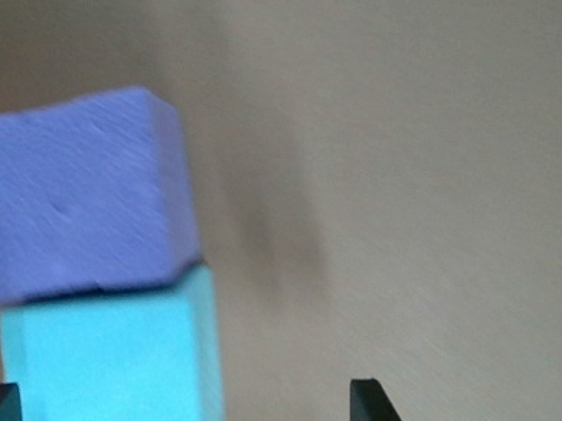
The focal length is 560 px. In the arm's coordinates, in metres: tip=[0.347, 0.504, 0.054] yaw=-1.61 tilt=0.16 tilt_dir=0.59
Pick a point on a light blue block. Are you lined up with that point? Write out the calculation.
Light blue block: pixel (116, 372)
Spot straight below the gripper: (187, 389)
Gap right in the image ≈ -0.020 m
Gap up in the image ≈ 0.006 m
Image right, in the arm's axes = (cos(yaw), sin(yaw)) = (cos(-1.61), sin(-1.61)) = (-0.039, -0.999)
Image up, in the arm's axes = (-sin(yaw), cos(yaw)) = (0.999, -0.039)
Move = gap right * image right + gap up * image up = -0.020 * (-0.039, -0.999) + 0.006 * (0.999, -0.039) = (0.007, 0.020) m
Goal = tip + move = (0.347, 0.504) + (0.007, 0.020) = (0.354, 0.524) m
Length of the move = sqrt(0.007^2 + 0.020^2) = 0.021 m
Lined up (within 0.02 m)? 0.021 >= 0.02, so no
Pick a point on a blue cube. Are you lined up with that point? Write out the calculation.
Blue cube: pixel (78, 183)
Spot straight below the gripper: (187, 389)
Gap right in the image ≈ -0.030 m
Gap up in the image ≈ 0.062 m
Image right, in the arm's axes = (cos(yaw), sin(yaw)) = (cos(-1.61), sin(-1.61)) = (-0.039, -0.999)
Image up, in the arm's axes = (-sin(yaw), cos(yaw)) = (0.999, -0.039)
Move = gap right * image right + gap up * image up = -0.030 * (-0.039, -0.999) + 0.062 * (0.999, -0.039) = (0.063, 0.028) m
Goal = tip + move = (0.347, 0.504) + (0.063, 0.028) = (0.410, 0.532) m
Length of the move = sqrt(0.063^2 + 0.028^2) = 0.069 m
Lined up (within 0.02 m)? 0.069 >= 0.02, so no
